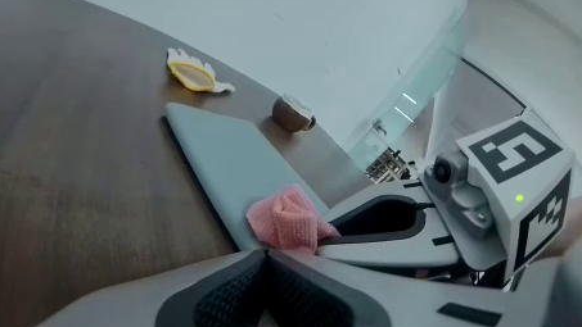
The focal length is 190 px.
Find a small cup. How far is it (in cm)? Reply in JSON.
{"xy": [293, 114], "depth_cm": 46.2}
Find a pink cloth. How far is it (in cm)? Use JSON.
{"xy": [287, 219], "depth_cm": 12.5}
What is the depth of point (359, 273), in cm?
7.1
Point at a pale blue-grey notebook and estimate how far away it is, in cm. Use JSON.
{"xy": [233, 158], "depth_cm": 20.4}
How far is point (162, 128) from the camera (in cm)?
18.7
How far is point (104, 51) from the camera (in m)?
0.217
